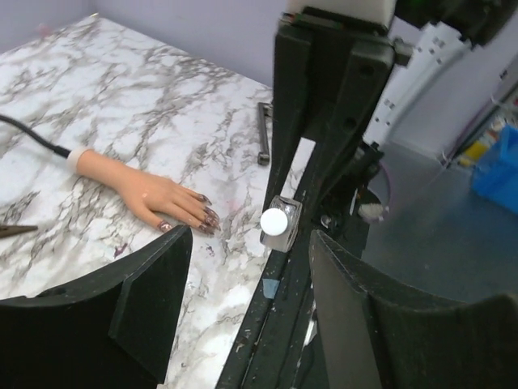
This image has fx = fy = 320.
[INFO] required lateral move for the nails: left
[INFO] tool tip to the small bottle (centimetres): 3.1
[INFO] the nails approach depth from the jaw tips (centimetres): 22.6
